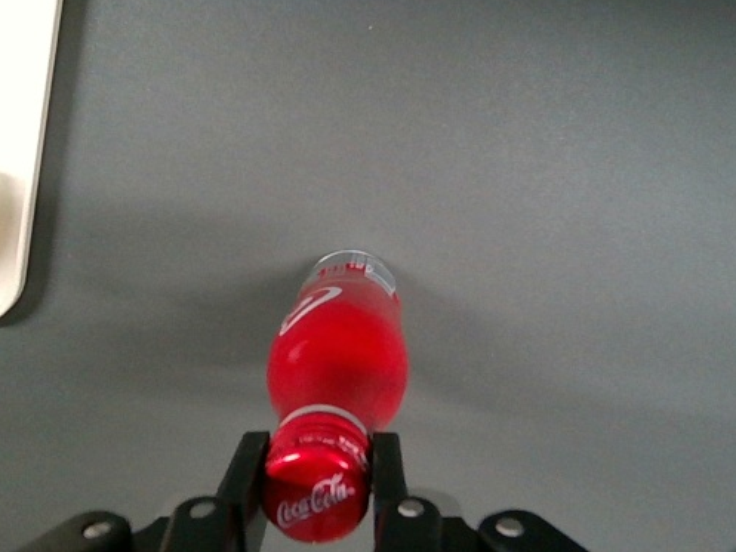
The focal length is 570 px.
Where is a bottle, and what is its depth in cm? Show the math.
Pixel: (336, 370)
Edge pixels: (270, 393), (402, 398)
Span in the image = sqrt((402 - 270)^2 + (398 - 393)^2) = 132 px
Real span ≈ 4.4 cm
Distance from the camera = focal length * real span / span in the image = 570 * 4.4 / 132 = 19.0 cm
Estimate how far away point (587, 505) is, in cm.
33.6
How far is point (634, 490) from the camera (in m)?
0.333
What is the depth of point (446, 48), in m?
0.283
